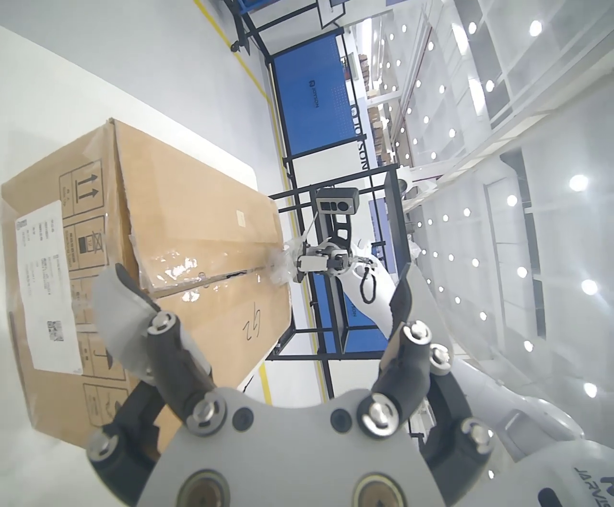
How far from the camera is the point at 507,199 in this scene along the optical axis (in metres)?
3.742

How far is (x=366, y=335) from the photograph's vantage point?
7.608ft

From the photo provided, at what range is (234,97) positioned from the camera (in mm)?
2044

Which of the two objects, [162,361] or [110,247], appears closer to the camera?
[162,361]

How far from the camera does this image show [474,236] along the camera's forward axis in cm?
430.1

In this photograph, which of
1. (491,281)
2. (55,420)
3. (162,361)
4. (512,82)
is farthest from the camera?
(491,281)

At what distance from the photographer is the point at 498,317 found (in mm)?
3866

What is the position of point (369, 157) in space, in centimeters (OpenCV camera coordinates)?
(97.4, -128.9, 291.9)

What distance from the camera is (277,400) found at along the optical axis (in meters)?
1.918

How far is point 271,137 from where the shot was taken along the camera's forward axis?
9.382 feet

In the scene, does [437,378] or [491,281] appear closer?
[437,378]

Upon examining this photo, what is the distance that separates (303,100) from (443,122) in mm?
2993

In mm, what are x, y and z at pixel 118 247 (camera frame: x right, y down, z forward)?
(-109, -6, 139)

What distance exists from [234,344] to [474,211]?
5.442 metres

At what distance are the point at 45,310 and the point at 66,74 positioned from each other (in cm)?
28.7

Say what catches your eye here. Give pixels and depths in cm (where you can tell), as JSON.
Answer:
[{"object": "small pale sticker", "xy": [240, 217], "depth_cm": 28.6}, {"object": "white label", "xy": [41, 288]}]

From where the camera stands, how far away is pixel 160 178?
0.172m

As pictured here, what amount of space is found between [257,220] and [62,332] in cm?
24.2
